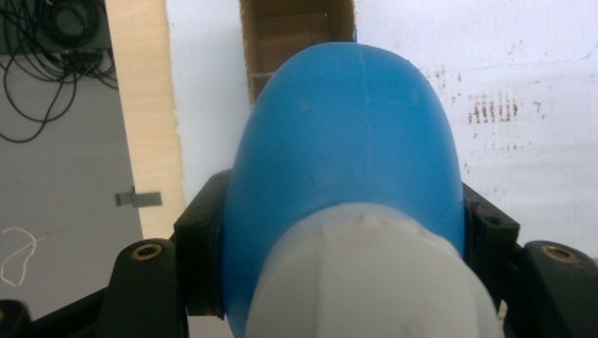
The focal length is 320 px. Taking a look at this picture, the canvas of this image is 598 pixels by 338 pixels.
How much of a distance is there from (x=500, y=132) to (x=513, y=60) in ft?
0.336

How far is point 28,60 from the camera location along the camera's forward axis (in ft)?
3.461

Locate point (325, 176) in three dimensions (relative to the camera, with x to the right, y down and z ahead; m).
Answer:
(0.006, 0.002, 0.073)

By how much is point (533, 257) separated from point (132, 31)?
518 mm

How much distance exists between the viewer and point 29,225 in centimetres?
115.0

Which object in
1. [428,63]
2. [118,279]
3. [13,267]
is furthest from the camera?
[13,267]

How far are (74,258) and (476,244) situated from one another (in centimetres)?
143.9

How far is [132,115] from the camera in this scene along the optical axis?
0.461 meters

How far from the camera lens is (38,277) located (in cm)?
117.7

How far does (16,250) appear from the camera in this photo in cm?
116.1

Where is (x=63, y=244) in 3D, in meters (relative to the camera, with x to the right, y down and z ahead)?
(-0.877, 0.281, 1.161)

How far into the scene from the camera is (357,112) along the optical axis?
0.254 ft

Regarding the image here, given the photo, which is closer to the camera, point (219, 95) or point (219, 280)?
point (219, 280)

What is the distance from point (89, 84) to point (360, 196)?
50.46 inches

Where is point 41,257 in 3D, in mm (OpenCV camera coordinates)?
(-962, 331, 1167)

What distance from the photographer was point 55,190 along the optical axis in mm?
1135

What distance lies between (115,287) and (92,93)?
126.1 cm

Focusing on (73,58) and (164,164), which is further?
(73,58)

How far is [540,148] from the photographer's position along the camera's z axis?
1.510ft

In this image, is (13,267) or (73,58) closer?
(73,58)

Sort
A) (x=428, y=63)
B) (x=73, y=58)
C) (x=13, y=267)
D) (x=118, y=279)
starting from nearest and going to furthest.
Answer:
(x=118, y=279)
(x=428, y=63)
(x=73, y=58)
(x=13, y=267)

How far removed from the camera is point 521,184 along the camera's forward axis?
1.535 ft

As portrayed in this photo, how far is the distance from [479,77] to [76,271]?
1.417m
